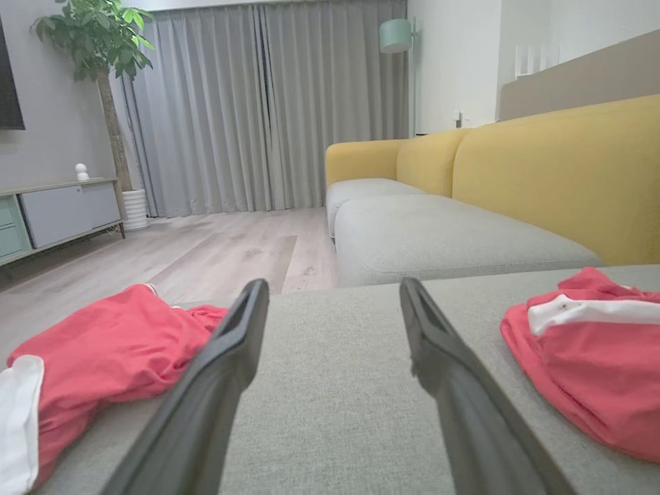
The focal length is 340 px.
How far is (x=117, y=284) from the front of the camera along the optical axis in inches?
68.39

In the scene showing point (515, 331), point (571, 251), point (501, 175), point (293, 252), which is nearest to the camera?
point (515, 331)

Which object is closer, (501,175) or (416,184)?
(501,175)

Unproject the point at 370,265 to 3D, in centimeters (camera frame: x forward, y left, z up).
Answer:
(77.2, -9.4, -4.0)

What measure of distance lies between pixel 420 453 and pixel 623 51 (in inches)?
56.54

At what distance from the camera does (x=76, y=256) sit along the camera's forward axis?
2.296 meters

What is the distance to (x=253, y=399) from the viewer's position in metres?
0.284

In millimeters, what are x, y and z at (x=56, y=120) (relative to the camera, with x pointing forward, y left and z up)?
(2564, 2107, 979)

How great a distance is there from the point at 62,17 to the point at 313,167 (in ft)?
7.900

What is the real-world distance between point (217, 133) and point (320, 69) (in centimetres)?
128.6

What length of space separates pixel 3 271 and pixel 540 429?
2.813m

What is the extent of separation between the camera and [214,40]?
11.387 feet

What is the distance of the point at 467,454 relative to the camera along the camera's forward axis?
0.061 metres

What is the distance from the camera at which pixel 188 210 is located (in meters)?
3.843

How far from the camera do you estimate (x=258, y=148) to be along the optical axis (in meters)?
3.741

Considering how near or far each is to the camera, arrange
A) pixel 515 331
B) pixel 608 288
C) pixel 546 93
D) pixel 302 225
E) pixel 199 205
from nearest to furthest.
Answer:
pixel 608 288 < pixel 515 331 < pixel 546 93 < pixel 302 225 < pixel 199 205

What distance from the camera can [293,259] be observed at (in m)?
1.966

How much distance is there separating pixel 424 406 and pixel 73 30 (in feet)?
11.592

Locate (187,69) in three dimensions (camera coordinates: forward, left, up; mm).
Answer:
(3517, 1473, 1846)

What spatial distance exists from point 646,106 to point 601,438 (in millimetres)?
838

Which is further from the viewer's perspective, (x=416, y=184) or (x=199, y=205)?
(x=199, y=205)

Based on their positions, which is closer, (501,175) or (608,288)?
(608,288)

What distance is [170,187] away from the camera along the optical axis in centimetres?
377.4
